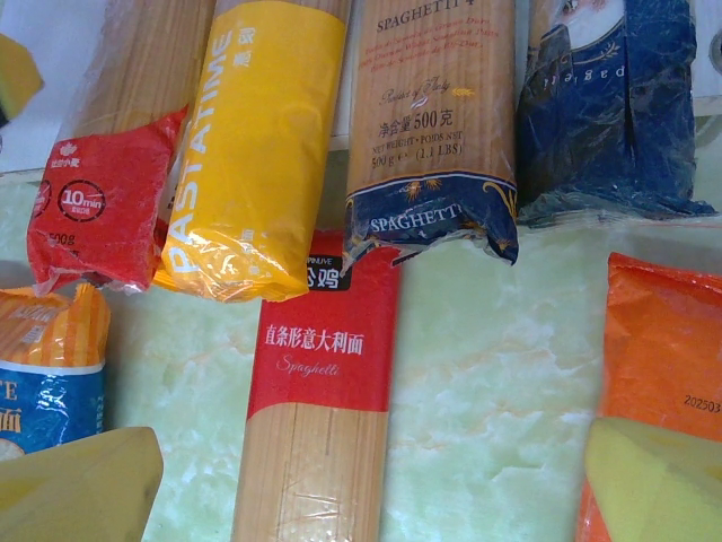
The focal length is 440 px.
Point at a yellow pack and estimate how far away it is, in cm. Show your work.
Location: (256, 147)
Edge pixels: (189, 136), (326, 156)
Apparent size = √((326 - 189)² + (156 - 136)²) = 138 px
Physical size ≈ 7.0 cm
Distance from the camera = focal length · physical size / apparent size = 440 · 7.0 / 138 = 22.3 cm
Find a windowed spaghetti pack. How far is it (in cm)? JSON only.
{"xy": [96, 232], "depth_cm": 22.5}
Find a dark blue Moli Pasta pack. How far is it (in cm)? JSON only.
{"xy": [605, 119], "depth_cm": 15.6}
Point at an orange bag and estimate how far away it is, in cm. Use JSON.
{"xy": [662, 333], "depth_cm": 19.0}
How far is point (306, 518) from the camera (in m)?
0.234
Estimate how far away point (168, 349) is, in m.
0.314
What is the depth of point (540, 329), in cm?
24.3
